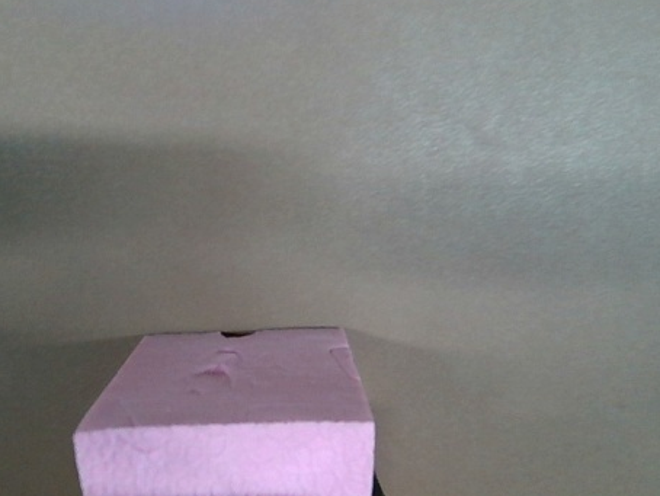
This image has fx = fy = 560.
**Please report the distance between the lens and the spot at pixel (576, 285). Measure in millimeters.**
About 179 mm

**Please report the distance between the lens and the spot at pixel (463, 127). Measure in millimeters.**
About 168 mm

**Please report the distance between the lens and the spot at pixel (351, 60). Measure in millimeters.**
About 162 mm

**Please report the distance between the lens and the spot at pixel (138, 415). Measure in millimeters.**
About 108 mm

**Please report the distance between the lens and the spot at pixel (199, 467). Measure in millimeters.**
About 105 mm

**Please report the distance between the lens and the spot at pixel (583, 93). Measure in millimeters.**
About 170 mm

